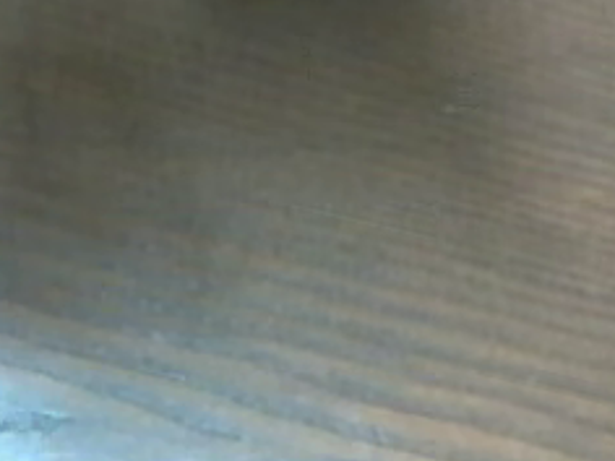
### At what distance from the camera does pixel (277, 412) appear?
Around 224 millimetres.

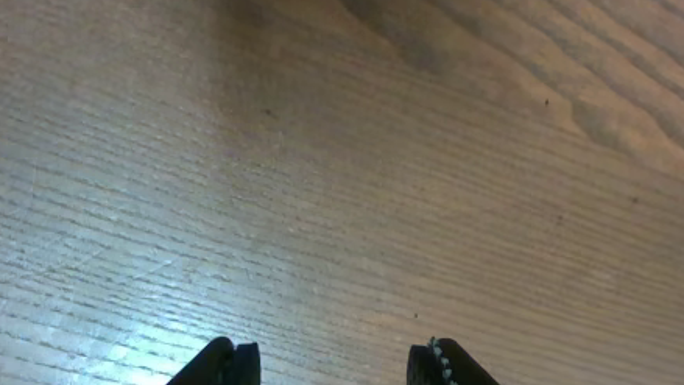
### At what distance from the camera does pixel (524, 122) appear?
Around 205 millimetres.

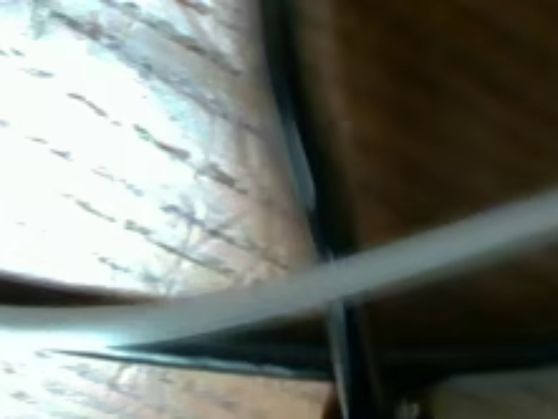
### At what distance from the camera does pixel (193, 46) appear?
Around 71 millimetres.

